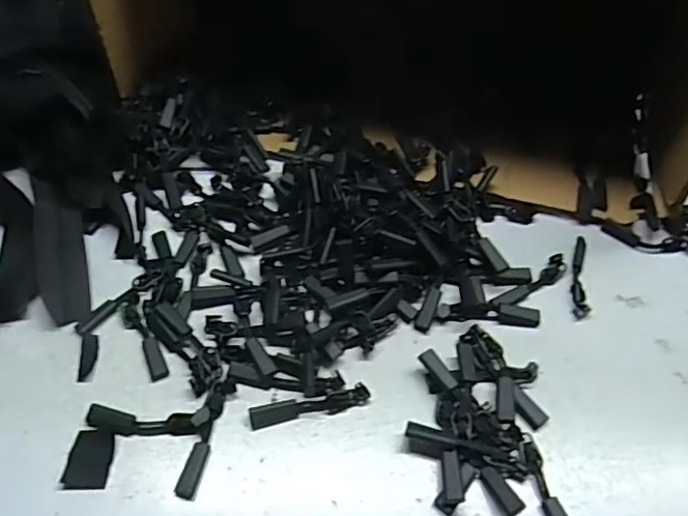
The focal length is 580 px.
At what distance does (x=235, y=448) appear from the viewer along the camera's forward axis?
273 millimetres

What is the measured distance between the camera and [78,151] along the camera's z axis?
1.122 feet

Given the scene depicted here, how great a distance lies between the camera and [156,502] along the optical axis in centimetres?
25.6

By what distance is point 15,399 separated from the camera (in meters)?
0.288

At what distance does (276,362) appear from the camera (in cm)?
29.3

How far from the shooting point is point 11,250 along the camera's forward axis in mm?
320

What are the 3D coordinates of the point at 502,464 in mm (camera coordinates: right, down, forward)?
(72, 95, 267)

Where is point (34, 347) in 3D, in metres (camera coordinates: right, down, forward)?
(-0.163, 0.047, 0.305)

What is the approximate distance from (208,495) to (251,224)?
0.523 feet

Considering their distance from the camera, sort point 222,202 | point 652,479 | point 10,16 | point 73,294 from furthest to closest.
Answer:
1. point 10,16
2. point 222,202
3. point 73,294
4. point 652,479

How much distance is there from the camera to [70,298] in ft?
1.042

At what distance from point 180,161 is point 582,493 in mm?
299

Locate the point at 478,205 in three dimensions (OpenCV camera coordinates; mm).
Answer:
(84, -33, 365)

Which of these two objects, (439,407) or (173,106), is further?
(173,106)

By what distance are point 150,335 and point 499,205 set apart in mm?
226

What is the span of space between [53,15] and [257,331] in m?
0.321

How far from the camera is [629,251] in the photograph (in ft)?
1.160

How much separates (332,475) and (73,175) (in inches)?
8.93

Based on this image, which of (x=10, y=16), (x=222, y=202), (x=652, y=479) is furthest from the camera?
(x=10, y=16)

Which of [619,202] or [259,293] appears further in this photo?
[619,202]

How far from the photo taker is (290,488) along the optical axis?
0.262m

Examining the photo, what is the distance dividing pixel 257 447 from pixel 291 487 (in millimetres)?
25
